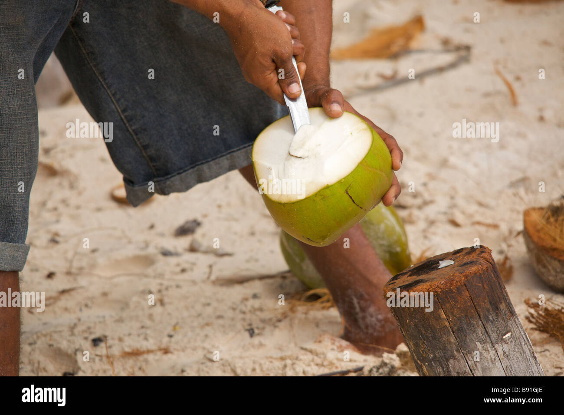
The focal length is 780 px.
> What's the depth of the white coconut flesh in this frame, in inches?
37.8 inches
> What depth would a depth sensor at the camera report for the green coconut near <321, 174>, in inches?
37.1 inches
> What's the z-distance of the wooden stump near <460, 317> from the camera, in inches?
37.3 inches
> Let me know the depth of pixel <527, 279>. Give it in inches.
53.6 inches
> Pixel <161, 306>: how much farther than pixel <1, 130>, in inches?
17.4 inches
> What's the camera's distance to pixel <176, 92>, in inches?
45.5 inches
